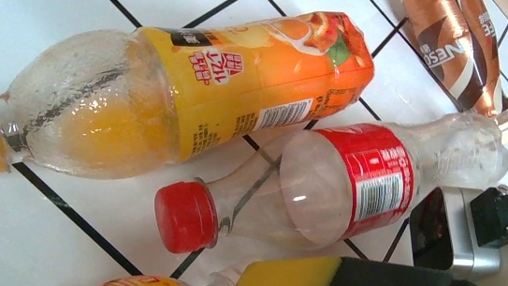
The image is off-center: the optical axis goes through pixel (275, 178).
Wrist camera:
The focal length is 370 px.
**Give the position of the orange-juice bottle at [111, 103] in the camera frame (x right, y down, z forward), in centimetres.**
[-6.1, -2.8, 13.7]

